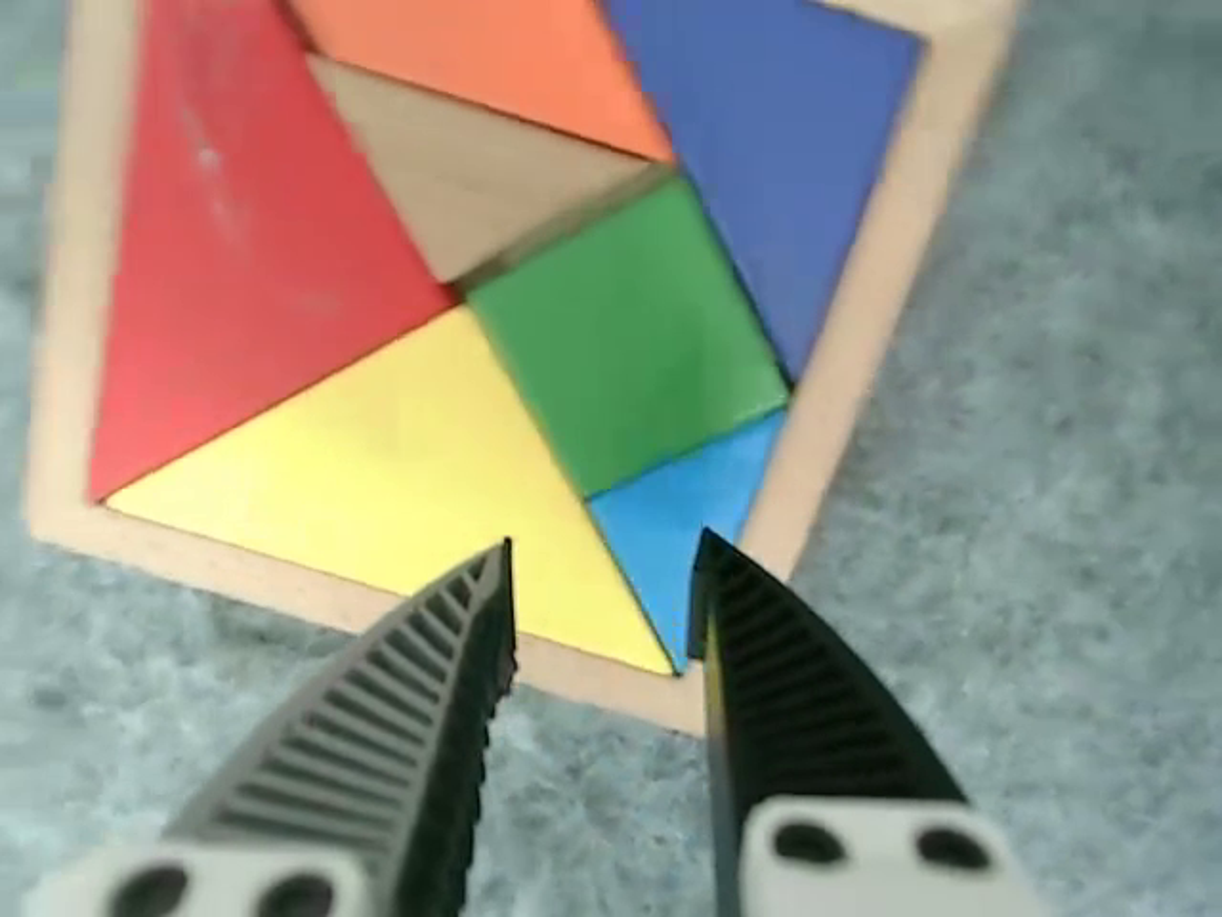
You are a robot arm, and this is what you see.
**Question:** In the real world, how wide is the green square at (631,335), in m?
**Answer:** About 0.035 m

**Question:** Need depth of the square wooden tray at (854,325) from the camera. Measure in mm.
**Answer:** About 120 mm

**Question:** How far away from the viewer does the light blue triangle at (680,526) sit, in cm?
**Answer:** About 13.5 cm

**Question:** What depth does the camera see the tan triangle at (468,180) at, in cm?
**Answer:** About 11.8 cm

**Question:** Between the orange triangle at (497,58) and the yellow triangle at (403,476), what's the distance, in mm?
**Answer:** About 61 mm

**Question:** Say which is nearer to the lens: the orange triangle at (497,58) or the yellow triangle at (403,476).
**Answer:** The orange triangle

